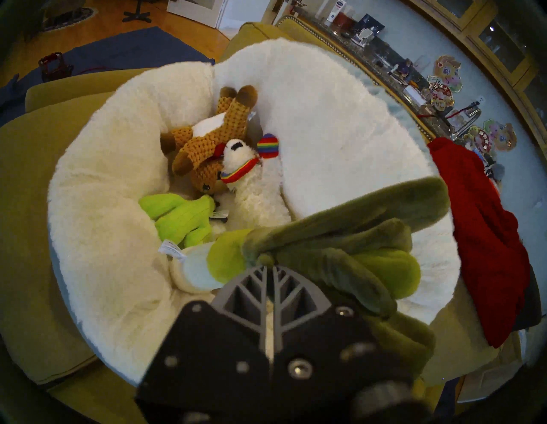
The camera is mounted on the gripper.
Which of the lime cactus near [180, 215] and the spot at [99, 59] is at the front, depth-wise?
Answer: the lime cactus near [180, 215]
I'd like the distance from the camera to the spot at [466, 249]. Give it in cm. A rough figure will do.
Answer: 37 centimetres
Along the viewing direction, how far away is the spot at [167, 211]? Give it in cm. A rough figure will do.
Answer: 26 centimetres
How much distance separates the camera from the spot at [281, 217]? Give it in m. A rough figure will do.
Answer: 0.28 metres
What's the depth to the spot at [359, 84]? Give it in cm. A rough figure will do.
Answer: 22 centimetres
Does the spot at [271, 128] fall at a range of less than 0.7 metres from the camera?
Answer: yep
